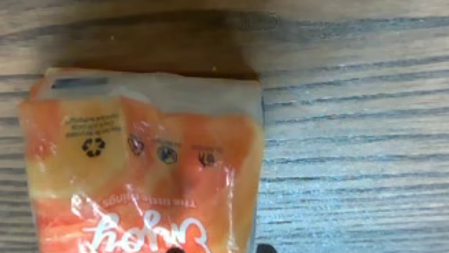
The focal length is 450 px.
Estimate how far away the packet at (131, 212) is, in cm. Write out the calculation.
Physical span ~ 5.5 cm
Edges: (32, 208), (253, 219)
Span in the image = sqrt((253 - 32)**2 + (219 - 208)**2) = 221 px
Distance from the camera = focal length * physical span / span in the image = 450 * 5.5 / 221 = 11.2 cm
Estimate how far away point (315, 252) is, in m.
0.131
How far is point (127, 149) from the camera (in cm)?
10.5
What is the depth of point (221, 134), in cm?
9.9
